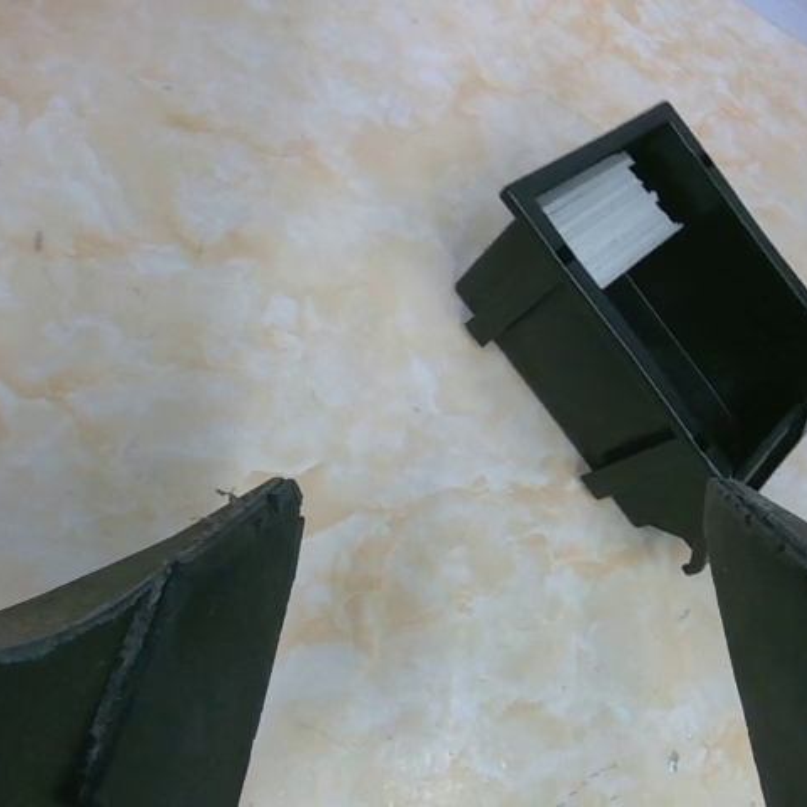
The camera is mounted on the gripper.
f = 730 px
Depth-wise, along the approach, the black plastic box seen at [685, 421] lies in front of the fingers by 93mm.
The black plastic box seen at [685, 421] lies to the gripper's right.
